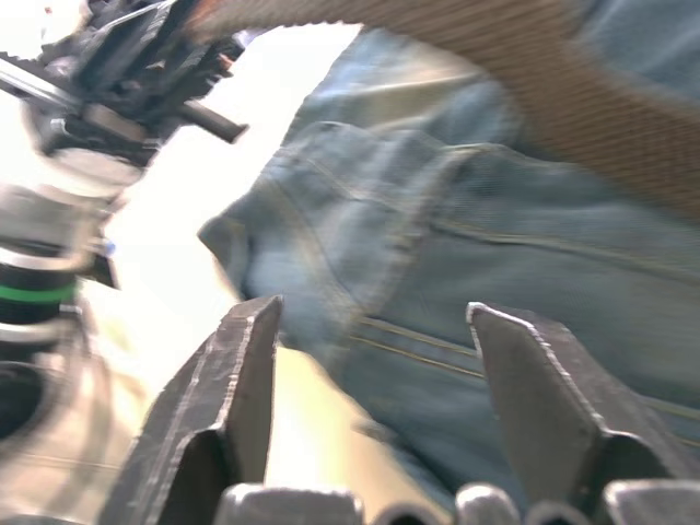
Query: Which one is closer up, the spot at column 557, row 203 or the spot at column 680, row 331?
Result: the spot at column 680, row 331
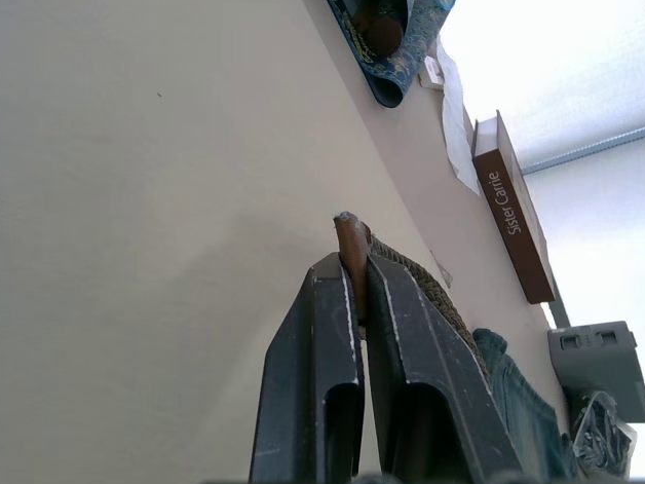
Query: Which one is closer up, the spot at column 336, row 322 or the spot at column 66, row 236?
Result: the spot at column 336, row 322
